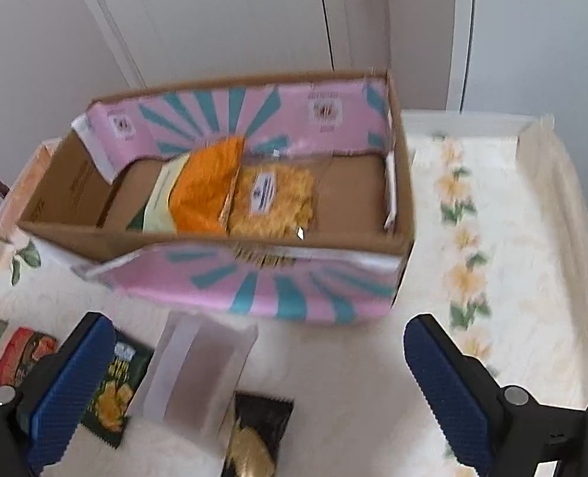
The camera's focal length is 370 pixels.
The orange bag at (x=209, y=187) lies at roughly 286 mm from the camera.
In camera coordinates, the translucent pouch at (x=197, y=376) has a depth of 234 mm.
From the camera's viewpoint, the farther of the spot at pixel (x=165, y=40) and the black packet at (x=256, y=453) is the spot at pixel (x=165, y=40).
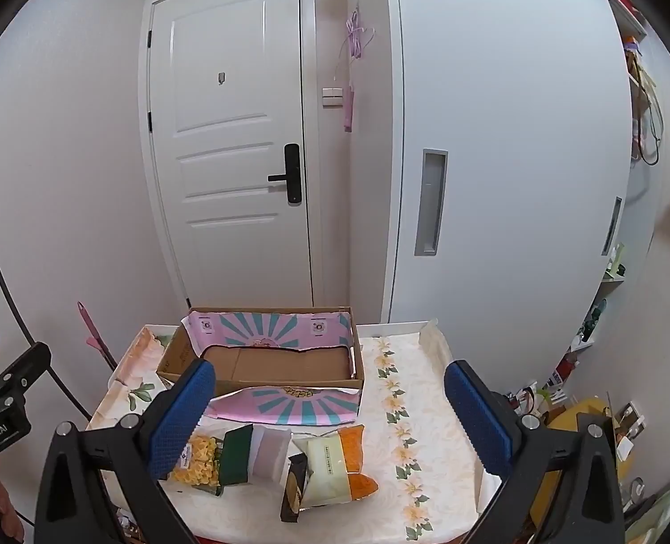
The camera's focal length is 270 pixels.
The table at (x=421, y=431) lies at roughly 358 mm from the camera.
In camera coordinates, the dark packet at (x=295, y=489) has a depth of 257 mm.
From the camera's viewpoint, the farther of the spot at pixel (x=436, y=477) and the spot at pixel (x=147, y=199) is the spot at pixel (x=147, y=199).
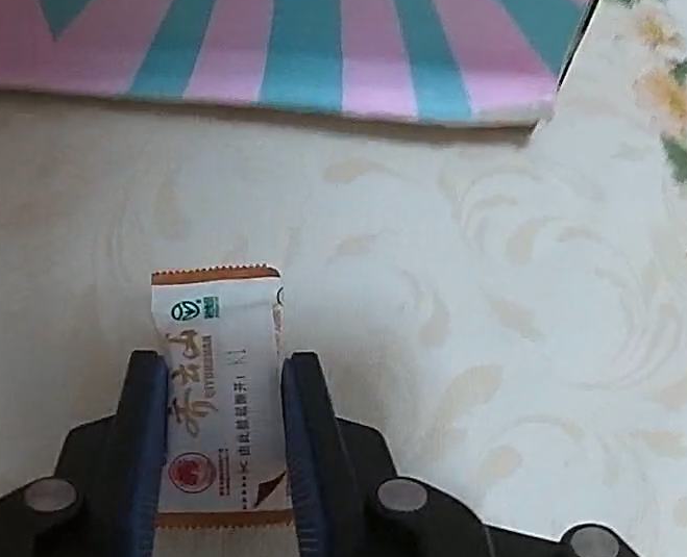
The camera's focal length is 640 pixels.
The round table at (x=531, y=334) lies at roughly 157 mm from the camera.
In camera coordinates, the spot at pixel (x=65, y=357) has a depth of 140 mm.
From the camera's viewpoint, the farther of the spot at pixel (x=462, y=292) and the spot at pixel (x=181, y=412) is the spot at pixel (x=462, y=292).
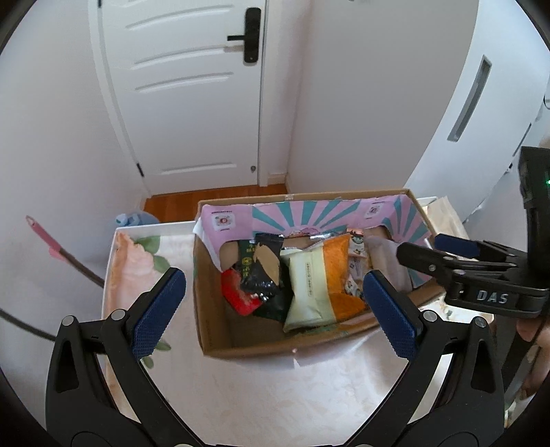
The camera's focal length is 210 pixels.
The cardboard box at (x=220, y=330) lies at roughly 201 mm from the camera.
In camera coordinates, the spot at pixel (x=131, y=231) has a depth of 287 mm.
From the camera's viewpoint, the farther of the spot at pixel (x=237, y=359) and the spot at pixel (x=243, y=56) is the spot at pixel (x=243, y=56).
